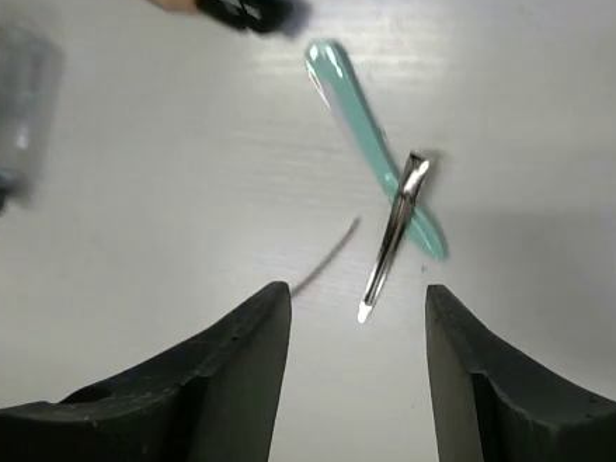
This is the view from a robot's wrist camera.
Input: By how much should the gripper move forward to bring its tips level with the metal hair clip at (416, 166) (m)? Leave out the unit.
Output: 0.086
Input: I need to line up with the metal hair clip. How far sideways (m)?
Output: 0.021 right
